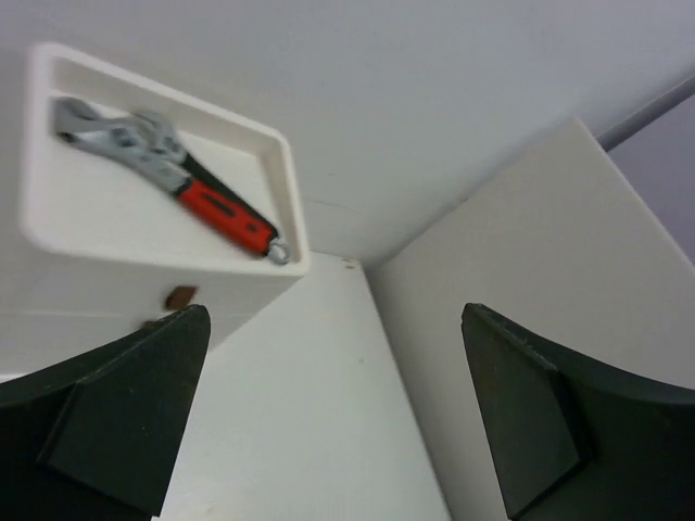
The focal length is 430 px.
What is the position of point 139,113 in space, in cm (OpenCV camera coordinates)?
(-21.3, -15.5, 42.5)

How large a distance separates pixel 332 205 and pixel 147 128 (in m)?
0.41

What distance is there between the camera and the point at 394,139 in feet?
2.22

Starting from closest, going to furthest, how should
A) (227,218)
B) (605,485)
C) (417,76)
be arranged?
(605,485) → (227,218) → (417,76)

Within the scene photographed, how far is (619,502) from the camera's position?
0.07 meters

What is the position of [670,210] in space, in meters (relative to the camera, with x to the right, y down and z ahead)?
(0.579, -0.102, 0.758)

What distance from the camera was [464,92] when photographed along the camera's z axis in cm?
63.3

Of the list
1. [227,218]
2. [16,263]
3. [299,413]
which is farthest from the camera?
[299,413]

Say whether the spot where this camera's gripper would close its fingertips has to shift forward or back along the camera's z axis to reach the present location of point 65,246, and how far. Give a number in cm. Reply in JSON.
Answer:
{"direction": "forward", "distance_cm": 15.8}

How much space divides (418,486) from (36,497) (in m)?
0.80

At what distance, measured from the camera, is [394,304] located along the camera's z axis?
1011 millimetres

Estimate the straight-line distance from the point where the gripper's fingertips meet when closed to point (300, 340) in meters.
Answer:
0.63

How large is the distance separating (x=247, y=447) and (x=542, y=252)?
0.59 metres

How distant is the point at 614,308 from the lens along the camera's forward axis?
666mm

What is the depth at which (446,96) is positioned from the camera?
2.056 feet

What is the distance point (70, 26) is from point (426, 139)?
1.622 ft

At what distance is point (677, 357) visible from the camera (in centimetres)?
59.8

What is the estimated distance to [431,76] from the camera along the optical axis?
1.927ft

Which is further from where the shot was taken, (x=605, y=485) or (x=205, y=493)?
(x=205, y=493)

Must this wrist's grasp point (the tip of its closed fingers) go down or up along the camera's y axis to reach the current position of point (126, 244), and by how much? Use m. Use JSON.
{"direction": "up", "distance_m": 0.034}

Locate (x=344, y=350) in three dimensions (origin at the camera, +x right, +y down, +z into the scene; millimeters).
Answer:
(-11, 163, 827)

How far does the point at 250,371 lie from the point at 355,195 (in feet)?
1.17

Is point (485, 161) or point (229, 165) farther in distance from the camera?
point (485, 161)

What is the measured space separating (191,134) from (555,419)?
0.48m

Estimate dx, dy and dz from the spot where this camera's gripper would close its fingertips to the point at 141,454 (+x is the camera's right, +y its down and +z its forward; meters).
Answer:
(-0.046, 0.030, -0.046)

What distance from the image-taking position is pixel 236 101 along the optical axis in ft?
1.74

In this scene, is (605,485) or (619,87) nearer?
(605,485)
